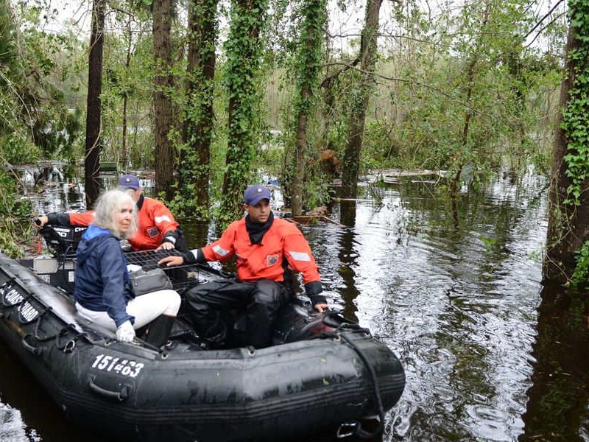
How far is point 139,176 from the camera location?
17884mm

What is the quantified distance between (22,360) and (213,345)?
145 centimetres

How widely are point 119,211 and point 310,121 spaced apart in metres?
7.84

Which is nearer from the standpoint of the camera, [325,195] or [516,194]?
[325,195]

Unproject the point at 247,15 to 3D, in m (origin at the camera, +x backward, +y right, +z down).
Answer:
(-9.08, -0.72, -3.14)

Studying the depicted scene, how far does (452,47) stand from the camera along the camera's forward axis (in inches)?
368

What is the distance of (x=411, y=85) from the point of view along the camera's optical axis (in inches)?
391

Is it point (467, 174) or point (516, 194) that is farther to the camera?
point (516, 194)

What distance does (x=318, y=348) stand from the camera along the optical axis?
357 centimetres

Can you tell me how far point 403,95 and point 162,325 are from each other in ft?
24.1

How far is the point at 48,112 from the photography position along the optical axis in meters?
9.91

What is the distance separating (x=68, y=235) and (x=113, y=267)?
249cm

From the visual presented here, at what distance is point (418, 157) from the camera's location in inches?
406

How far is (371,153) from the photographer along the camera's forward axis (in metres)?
13.0

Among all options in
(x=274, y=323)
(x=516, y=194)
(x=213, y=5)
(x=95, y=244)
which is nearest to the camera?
(x=95, y=244)

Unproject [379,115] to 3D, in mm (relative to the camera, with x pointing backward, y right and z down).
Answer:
(-11156, 1545, -1939)

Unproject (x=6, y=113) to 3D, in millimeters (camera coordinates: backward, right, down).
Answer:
(-8286, -4160, -1560)

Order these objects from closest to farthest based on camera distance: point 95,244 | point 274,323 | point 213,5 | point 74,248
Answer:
point 95,244 < point 274,323 < point 74,248 < point 213,5

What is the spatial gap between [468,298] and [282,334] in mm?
3329

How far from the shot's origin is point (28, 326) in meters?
4.18

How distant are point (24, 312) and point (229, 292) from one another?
5.14 ft

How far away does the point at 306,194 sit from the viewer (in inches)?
505

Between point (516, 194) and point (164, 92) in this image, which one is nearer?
point (164, 92)
